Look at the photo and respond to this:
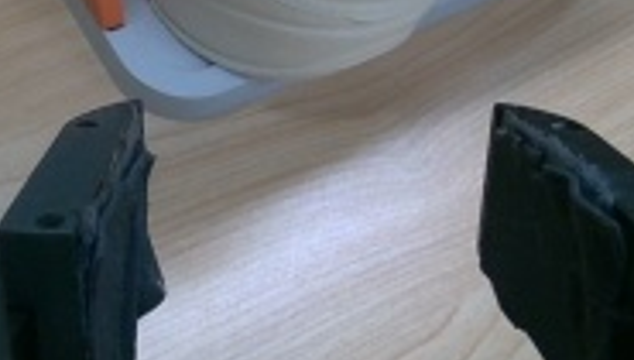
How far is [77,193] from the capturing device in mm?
79

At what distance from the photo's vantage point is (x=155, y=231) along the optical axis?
0.643 feet

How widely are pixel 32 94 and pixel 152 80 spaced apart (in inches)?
1.34

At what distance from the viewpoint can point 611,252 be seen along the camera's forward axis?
0.079 m

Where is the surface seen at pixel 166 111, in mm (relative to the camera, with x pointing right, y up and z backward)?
(-43, 20, -209)

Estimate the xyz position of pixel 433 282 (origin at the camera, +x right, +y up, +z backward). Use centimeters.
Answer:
(3.2, -2.9, -21.7)

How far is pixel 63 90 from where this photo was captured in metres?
0.205

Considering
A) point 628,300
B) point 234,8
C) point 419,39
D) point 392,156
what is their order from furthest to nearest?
point 419,39, point 392,156, point 234,8, point 628,300

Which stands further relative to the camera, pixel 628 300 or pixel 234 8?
pixel 234 8

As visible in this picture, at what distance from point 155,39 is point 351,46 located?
56 mm

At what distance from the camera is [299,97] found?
231 mm

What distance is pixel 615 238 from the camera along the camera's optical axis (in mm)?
79

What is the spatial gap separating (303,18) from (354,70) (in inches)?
2.25

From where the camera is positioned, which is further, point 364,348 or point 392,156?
point 392,156

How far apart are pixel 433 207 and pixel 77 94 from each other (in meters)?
0.110

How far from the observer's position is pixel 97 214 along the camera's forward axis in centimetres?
7.8

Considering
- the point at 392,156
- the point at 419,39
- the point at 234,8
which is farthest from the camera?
the point at 419,39

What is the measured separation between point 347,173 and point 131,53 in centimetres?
7.2

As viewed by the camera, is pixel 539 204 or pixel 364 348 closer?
pixel 539 204

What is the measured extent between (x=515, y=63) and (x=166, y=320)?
0.155m

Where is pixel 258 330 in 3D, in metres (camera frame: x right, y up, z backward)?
(-0.016, -0.039, -0.194)

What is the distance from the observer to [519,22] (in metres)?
0.279

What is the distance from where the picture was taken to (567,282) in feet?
0.290
